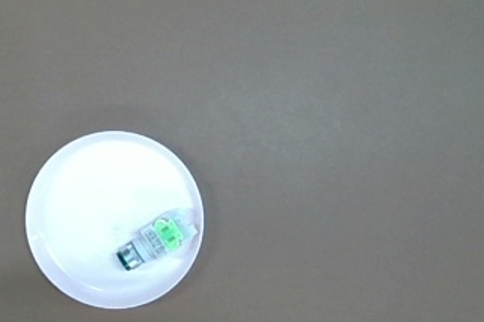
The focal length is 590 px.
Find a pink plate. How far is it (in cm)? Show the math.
Pixel: (77, 215)
Opposite edges: (26, 220), (204, 220)
Size in the image = 204 - 26 = 178 px
Actual size: about 18.4 cm
Depth = focal length * actual size / size in the image = 590 * 18.4 / 178 = 61.0 cm
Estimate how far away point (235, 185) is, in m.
0.615
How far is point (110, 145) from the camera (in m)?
0.602
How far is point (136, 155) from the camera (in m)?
0.605
